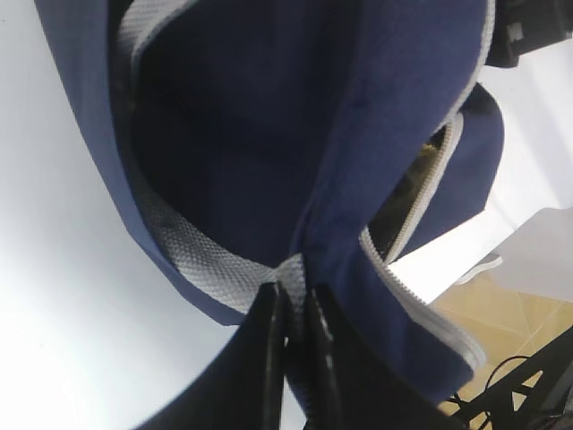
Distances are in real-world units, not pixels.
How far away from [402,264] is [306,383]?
0.29m

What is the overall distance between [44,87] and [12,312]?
120mm

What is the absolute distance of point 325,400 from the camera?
0.07m

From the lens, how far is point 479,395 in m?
0.61

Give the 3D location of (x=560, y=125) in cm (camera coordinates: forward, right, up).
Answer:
(48.5, 29.9, 8.1)

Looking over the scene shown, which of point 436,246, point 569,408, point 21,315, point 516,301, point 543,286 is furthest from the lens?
point 516,301

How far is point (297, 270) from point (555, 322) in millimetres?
2210

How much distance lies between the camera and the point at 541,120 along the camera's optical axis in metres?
0.47

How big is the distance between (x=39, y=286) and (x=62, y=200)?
48 millimetres

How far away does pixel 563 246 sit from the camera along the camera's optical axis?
109.2 centimetres

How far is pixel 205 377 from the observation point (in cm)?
7.4

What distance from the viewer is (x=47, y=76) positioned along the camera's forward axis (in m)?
0.24

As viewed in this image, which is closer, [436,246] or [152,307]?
[152,307]

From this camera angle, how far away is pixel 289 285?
4.46 inches

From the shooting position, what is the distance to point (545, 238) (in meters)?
1.13

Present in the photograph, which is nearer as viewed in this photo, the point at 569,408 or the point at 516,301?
the point at 569,408

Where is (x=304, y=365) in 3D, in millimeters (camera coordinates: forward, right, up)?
(103, 4, -38)
